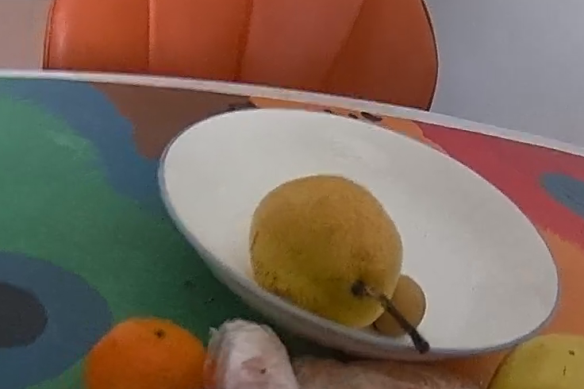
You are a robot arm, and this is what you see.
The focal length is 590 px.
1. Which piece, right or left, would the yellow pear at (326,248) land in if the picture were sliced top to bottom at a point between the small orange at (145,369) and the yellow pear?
right
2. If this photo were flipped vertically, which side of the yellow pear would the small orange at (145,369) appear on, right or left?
left
